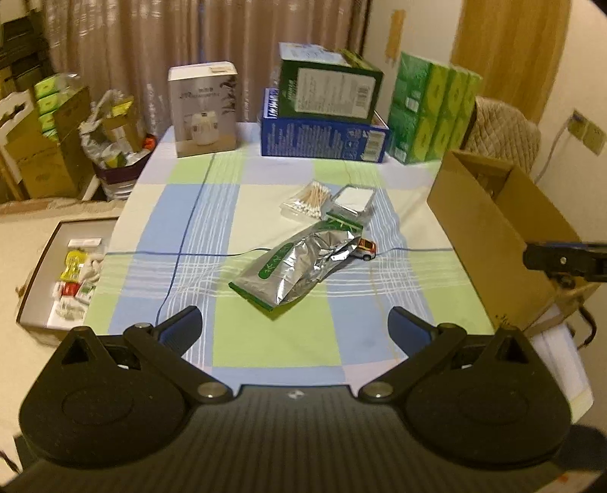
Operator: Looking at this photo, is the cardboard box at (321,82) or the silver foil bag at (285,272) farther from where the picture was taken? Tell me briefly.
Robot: The cardboard box is further.
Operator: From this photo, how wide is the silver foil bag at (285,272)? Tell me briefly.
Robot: I'd estimate 7.2 centimetres.
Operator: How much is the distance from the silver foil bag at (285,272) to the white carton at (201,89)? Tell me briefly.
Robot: Close to 39.5 centimetres.
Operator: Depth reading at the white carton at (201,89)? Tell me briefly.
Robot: That's 47.5 centimetres.
